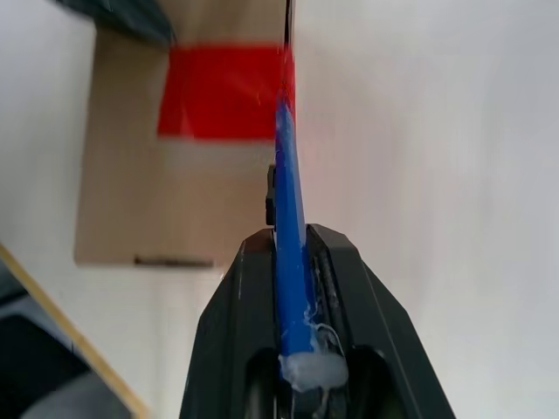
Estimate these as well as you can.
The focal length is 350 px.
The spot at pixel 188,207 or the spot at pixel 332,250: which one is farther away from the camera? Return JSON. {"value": "spot at pixel 188,207"}
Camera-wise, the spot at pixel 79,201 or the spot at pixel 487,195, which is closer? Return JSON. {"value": "spot at pixel 79,201"}
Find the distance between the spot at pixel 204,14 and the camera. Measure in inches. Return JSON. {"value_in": 6.1}
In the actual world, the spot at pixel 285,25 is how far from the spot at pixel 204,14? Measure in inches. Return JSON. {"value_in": 1.5}
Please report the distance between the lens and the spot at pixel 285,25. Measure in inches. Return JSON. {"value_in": 5.9}
